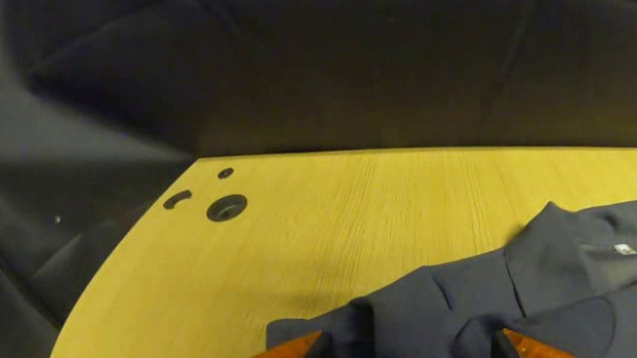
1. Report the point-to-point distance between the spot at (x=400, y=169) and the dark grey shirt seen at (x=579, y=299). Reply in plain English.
Roughly 24.5 cm in a straight line.
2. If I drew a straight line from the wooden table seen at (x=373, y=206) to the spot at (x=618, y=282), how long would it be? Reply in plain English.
Around 23.5 cm.
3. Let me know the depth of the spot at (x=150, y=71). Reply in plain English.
That's 36.4 cm.
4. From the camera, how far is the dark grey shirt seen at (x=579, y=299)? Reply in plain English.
The dark grey shirt seen at (x=579, y=299) sits about 15.5 cm away.
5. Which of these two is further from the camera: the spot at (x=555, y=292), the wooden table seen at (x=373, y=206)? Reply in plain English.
The wooden table seen at (x=373, y=206) sits farther back.
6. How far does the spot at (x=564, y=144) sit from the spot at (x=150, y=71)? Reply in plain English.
The distance is about 54.2 cm.
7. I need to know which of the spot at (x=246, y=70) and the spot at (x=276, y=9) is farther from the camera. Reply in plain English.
My answer is the spot at (x=246, y=70).
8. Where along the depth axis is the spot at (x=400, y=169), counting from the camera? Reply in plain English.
Maybe 36.2 cm.
